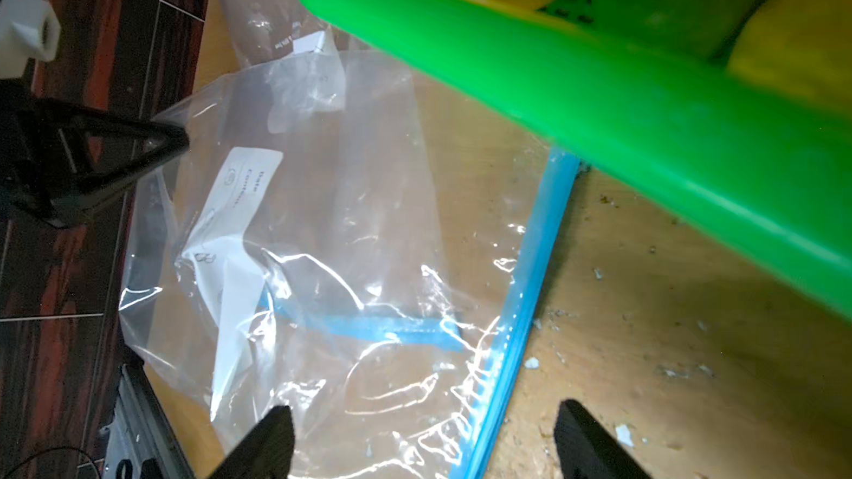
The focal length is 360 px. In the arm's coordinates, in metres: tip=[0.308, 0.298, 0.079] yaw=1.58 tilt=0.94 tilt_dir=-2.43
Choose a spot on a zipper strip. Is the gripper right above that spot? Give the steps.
Zipper strip: pixel (507, 344)
Going straight down, the gripper lands at: (535, 378)
Gap right in the picture ≈ -0.011 m
Gap up in the picture ≈ 0.012 m
Picture right, in the arm's axes = (cos(yaw), sin(yaw)) = (cos(1.58), sin(1.58)) = (-0.009, 1.000)
Picture up, in the arm's axes = (-sin(yaw), cos(yaw)) = (-1.000, -0.009)
Move = gap right × picture right + gap up × picture up = -0.011 × (-0.009, 1.000) + 0.012 × (-1.000, -0.009) = (-0.012, -0.011) m
New position = tip + move = (0.308, 0.298) + (-0.012, -0.011) = (0.296, 0.287) m
Distance to move = √((-0.012)² + (-0.011)²) = 0.016 m
Lined up (within 0.02 m)? 0.016 < 0.02, so yes
